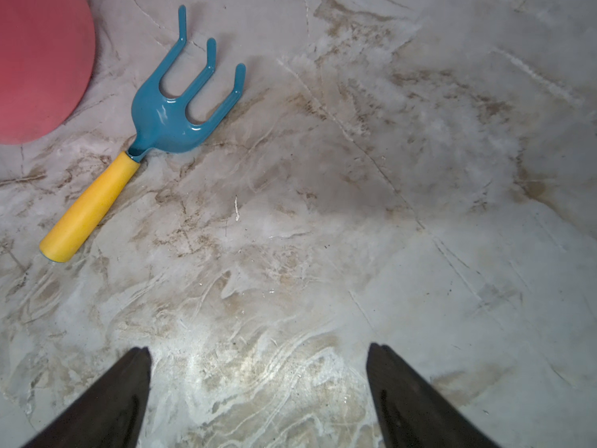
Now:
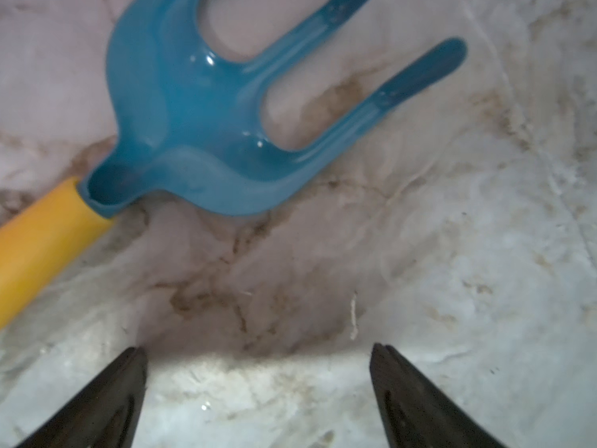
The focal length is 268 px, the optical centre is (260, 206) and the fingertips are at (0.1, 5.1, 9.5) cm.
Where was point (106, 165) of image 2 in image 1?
[133, 143]
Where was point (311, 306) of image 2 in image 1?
[215, 202]
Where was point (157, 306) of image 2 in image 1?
[150, 200]
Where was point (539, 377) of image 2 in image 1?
[362, 254]
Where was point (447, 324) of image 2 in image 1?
[290, 215]
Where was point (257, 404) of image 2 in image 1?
[191, 250]
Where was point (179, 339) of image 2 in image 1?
[158, 215]
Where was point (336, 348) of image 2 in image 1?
[228, 224]
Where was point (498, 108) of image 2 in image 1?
[304, 101]
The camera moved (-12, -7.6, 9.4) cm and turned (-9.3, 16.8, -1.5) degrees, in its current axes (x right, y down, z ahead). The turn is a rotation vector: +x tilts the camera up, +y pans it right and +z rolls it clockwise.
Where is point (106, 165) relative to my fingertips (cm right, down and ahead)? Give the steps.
In image 1: (133, 143)
Lens distortion: small
Without the rotation = (133, 143) rotated by (9.3, -16.8, 1.5) degrees = (7, 68)
Shift in x = 7 - 106 = -99 px
Pixels from centre = 7 - 260 = -253 px
Depth = (focal length * move right - pixels from centre * move ahead) / shift = (268 * (-12) - (-253) * 9.4) / (-99) = (-3216 - (-2378.2)) / (-99) = -837.8 / (-99) = 8.5 cm
Right of the camera = (x - centre x) * depth / focal length = (106 - 260) * 8.5 / 268 = -4.9 cm
Down from the camera = (y - centre y) * depth / focal length = (165 - 206) * 8.5 / 268 = -1.3 cm
Offset = (right, down, depth) - fingertips = (-4.9, -1.3, 8.5) - (0.1, 5.1, 9.5) = (-5.0, -6.4, -1.0) cm
Between the fingers? no
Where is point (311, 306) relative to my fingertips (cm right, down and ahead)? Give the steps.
In image 1: (215, 202)
Lens distortion: small
Without the rotation = (215, 202) rotated by (9.3, -16.8, 1.5) degrees = (126, 153)
Shift in x = 126 - 311 = -185 px
Pixels from centre = 126 - 260 = -134 px
Depth = (focal length * move right - pixels from centre * move ahead) / shift = (268 * (-12) - (-134) * 9.4) / (-185) = (-3216 - (-1259.6)) / (-185) = -1956.4 / (-185) = 10.6 cm
Right of the camera ≈ 2.0 cm
Down from the camera ≈ 3.7 cm
Offset = (right, down, depth) - fingertips = (2.0, 3.7, 10.6) - (0.1, 5.1, 9.5) = (1.9, -1.4, 1.1) cm
Between the fingers? no
